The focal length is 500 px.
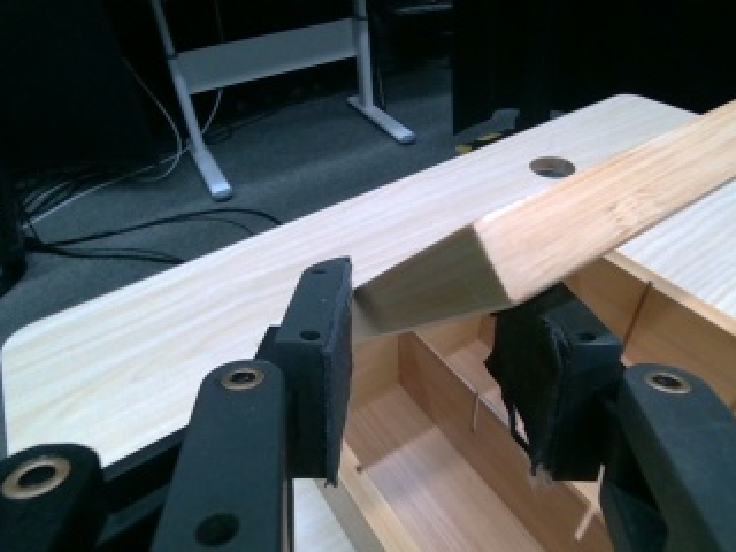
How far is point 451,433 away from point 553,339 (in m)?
0.242

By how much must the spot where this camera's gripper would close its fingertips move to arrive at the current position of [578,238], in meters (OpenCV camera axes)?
(0.019, -0.013, -0.038)

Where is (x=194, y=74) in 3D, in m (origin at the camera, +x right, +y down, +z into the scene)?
(-0.661, -0.769, 1.918)

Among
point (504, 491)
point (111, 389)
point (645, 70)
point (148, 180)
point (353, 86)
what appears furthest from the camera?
point (353, 86)

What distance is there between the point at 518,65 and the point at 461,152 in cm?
37.3

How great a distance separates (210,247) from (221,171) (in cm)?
50.9

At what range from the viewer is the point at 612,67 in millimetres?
1480

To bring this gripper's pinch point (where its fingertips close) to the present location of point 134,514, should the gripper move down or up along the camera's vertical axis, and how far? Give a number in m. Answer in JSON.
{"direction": "down", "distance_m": 0.022}

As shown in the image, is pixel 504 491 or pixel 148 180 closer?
pixel 504 491

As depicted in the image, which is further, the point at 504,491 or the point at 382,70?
the point at 382,70

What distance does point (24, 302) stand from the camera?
1441 millimetres

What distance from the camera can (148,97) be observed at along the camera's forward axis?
6.631 feet

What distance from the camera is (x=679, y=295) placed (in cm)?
28.7

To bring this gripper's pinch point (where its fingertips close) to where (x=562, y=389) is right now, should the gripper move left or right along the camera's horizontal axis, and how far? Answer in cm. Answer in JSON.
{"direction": "right", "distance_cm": 1.7}

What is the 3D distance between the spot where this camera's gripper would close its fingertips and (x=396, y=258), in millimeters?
343

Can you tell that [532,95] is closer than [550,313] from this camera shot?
No

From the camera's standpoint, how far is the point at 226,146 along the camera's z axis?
214.1cm

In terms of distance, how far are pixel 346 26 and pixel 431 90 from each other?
1.897ft

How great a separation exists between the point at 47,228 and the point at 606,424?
2.023m

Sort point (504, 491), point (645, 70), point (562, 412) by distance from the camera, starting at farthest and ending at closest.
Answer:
point (645, 70) > point (504, 491) > point (562, 412)

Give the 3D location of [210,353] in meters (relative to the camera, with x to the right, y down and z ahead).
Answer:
(-0.120, 0.059, 0.383)

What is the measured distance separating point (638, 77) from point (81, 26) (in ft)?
5.581

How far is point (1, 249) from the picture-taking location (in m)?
1.450

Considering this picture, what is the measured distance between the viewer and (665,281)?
0.968 ft

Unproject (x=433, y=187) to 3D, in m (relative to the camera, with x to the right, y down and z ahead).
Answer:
(0.072, -0.097, 0.543)

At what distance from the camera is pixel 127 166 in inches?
79.20

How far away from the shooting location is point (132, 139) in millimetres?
1839
